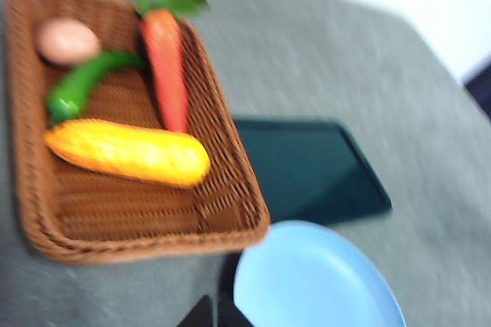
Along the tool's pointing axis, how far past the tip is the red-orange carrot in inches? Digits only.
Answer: 13.1
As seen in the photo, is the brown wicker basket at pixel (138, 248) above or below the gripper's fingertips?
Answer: above
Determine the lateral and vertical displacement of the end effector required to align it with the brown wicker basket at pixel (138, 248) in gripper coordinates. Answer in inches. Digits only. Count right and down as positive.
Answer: (-2.2, 2.1)
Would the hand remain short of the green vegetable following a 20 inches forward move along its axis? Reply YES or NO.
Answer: NO
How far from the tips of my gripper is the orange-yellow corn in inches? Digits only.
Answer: 9.3
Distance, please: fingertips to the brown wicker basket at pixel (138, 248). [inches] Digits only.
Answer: 6.5
